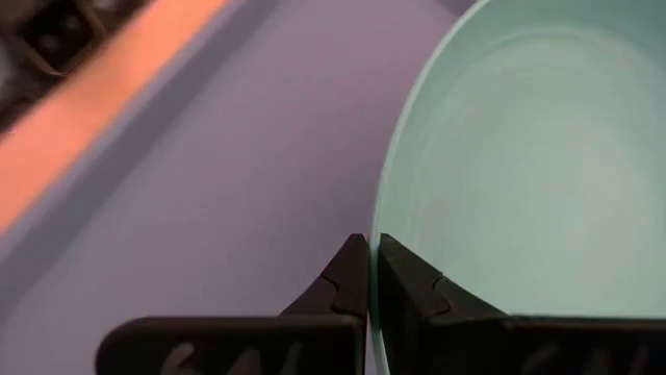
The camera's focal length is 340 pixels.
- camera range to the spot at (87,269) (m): 0.195
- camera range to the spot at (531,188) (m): 0.147
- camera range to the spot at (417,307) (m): 0.062
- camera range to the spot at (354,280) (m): 0.072
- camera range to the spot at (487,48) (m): 0.139
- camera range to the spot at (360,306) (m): 0.062
